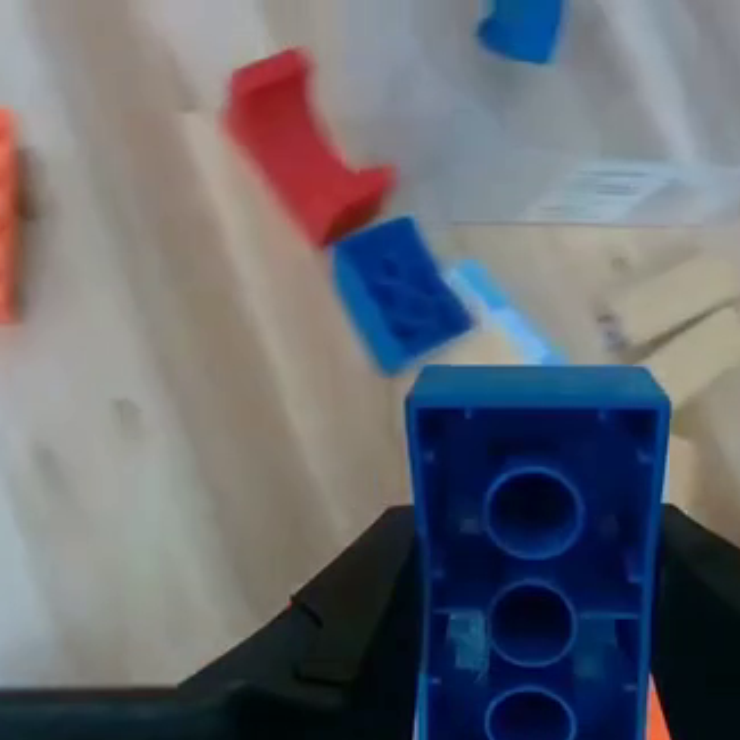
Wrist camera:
**Question:** How wide must the gripper open to fit around the blue block at (408, 310) in centimeters? Tell me briefly.
**Answer:** My estimate is 3.6 cm.

**Question:** Calculate the distance from the red block at (331, 194) to the blue block at (408, 310). Use centimeters. Tell me briefly.
**Answer:** They're about 4.8 cm apart.

